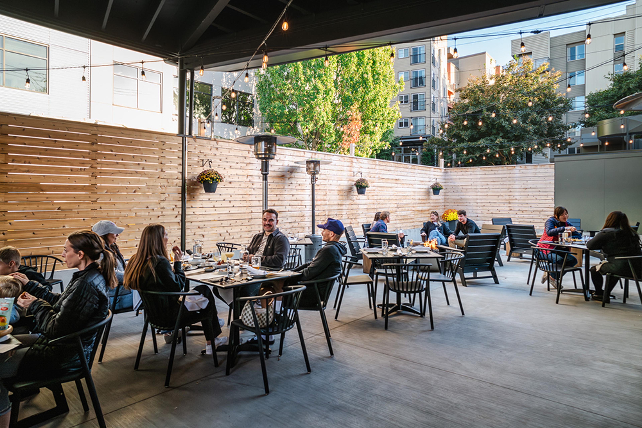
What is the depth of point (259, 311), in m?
3.410
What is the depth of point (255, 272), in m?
3.838
